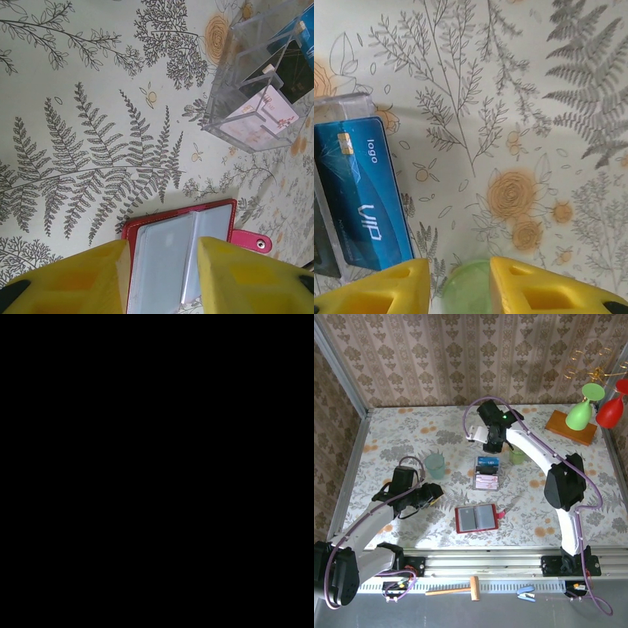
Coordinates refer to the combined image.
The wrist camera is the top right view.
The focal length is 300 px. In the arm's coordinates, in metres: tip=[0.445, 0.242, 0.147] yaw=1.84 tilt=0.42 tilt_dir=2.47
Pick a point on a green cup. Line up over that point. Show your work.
Green cup: at (466, 303)
Where the gripper would land: (397, 177)
Gap right in the picture ≈ 0.048 m
Gap up in the picture ≈ -0.112 m
Picture right, in the arm's axes = (cos(yaw), sin(yaw)) = (cos(1.84), sin(1.84)) = (-0.266, 0.964)
Picture up, in the arm's axes = (-sin(yaw), cos(yaw)) = (-0.964, -0.266)
Move = gap right × picture right + gap up × picture up = 0.048 × (-0.266, 0.964) + (-0.112) × (-0.964, -0.266) = (0.095, 0.076) m
Goal = tip + move = (0.445, 0.242) + (0.095, 0.076) = (0.540, 0.318) m
Distance to move = √(0.095² + 0.076²) = 0.122 m
Lined up already (within 0.02 m)? 0.122 ≥ 0.02, so no
